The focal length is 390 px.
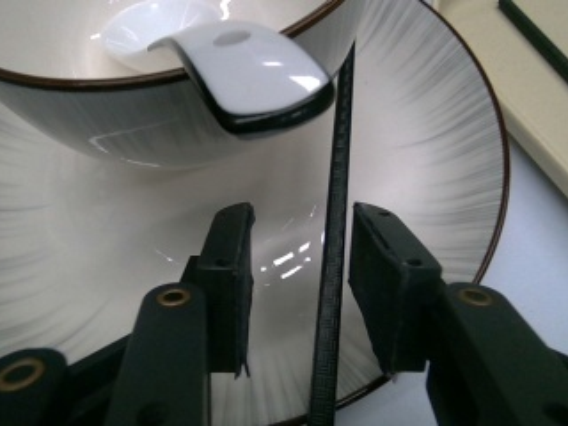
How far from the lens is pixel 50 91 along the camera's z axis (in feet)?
0.236

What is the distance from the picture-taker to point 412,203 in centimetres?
13.1

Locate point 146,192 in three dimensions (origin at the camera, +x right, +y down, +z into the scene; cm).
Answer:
(-5.0, -0.7, 13.6)

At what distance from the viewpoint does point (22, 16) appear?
0.110 meters

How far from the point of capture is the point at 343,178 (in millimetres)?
93

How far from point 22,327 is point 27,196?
5.1 cm

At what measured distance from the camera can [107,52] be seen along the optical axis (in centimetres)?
12.9

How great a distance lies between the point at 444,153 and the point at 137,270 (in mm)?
109

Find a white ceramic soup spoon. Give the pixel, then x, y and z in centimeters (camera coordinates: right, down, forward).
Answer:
(260, 75), at (-0.3, -1.9, 5.4)

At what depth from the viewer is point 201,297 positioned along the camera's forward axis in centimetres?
6.6

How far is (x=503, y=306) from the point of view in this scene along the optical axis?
66 millimetres

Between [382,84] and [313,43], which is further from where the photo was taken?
[382,84]

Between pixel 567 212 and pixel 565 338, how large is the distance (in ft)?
0.146

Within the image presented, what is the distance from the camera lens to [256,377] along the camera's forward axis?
3.96 inches

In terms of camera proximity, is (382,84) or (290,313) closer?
(290,313)

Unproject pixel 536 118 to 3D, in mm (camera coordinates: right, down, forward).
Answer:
(98, -37, 155)

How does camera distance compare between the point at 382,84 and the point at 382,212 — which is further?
the point at 382,84
